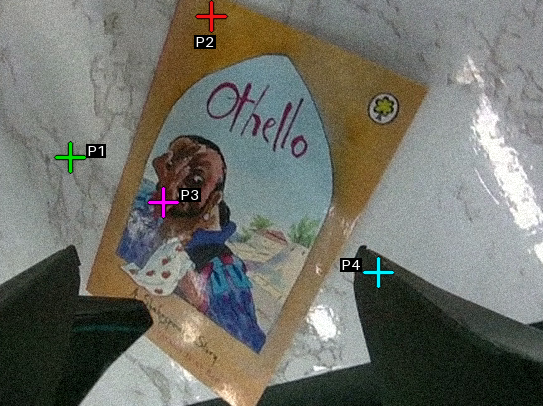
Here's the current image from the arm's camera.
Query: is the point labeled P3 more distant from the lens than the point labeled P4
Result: yes
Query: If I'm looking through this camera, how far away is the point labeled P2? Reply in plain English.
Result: The z-distance from the camera to the point labeled P2 is 24.1 centimetres.
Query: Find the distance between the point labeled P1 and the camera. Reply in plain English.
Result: The depth of the point labeled P1 is 28.9 centimetres.
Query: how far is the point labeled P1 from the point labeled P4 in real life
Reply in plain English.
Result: Going straight from the point labeled P4 to the point labeled P1 covers 22.5 centimetres.
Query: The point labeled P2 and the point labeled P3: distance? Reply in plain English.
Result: From the point labeled P2 to the point labeled P3 it is 10.3 centimetres.
